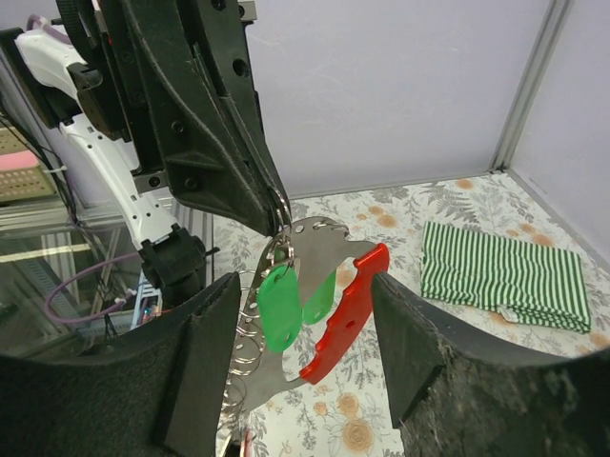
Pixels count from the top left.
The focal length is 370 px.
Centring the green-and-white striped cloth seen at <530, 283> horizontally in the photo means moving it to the left.
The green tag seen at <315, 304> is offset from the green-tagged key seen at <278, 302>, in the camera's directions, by 1.6cm right, 0.3cm down and 1.2cm forward.
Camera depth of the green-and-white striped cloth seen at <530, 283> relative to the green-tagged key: farther.
